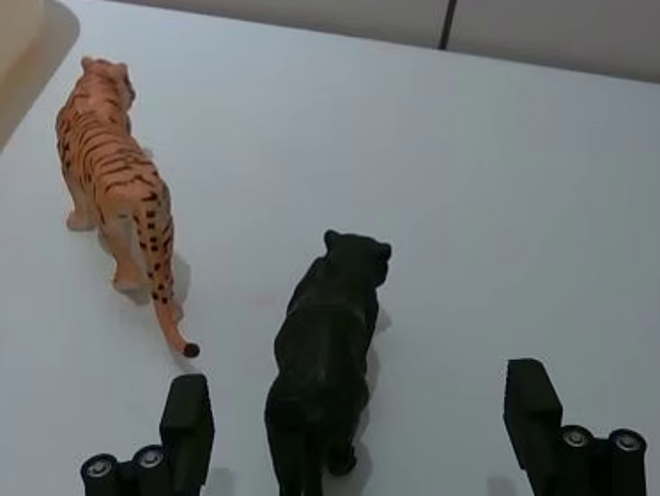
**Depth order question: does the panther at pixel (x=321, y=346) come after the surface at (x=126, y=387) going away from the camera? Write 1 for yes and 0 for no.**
0

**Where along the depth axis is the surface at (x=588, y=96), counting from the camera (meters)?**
~0.379 meters

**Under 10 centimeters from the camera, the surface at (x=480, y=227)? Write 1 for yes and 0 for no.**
0

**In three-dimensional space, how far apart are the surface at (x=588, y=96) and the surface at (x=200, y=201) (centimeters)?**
~22.4 centimeters

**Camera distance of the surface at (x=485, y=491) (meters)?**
~0.205 meters

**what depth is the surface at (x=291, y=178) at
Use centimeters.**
~30.6 centimeters

